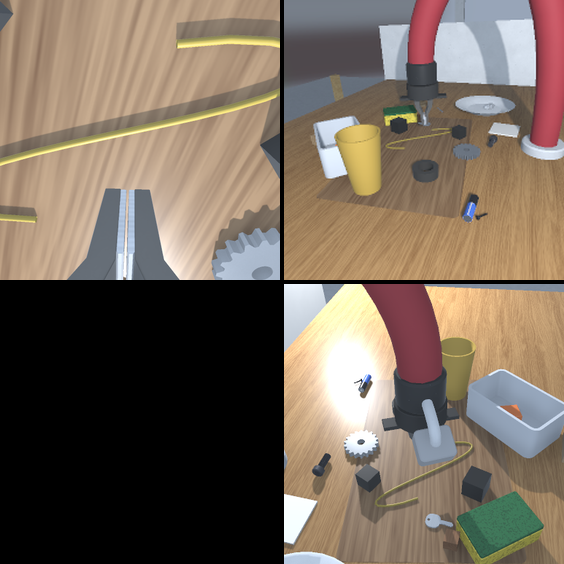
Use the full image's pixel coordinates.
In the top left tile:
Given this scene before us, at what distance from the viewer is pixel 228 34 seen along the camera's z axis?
107 millimetres

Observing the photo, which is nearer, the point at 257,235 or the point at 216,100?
the point at 216,100

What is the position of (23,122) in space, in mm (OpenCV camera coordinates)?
(-57, -8, 120)

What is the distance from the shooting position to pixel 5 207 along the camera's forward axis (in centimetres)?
14.1

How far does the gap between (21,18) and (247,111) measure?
0.109m

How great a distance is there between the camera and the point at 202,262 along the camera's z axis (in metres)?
0.169

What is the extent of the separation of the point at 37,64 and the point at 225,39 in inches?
3.19

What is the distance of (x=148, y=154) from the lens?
13.0cm

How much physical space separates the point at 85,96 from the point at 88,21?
3.1 cm

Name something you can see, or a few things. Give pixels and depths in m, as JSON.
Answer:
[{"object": "gear", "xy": [251, 258], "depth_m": 0.154}]

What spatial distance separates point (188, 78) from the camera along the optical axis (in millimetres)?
114

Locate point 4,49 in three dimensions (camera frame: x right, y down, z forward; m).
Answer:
(-0.058, -0.038, 0.105)

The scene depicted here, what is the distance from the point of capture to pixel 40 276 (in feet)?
0.552

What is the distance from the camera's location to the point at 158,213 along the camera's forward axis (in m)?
0.148

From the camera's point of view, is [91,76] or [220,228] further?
[220,228]

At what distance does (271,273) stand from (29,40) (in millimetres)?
194

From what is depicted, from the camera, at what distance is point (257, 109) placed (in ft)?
0.401
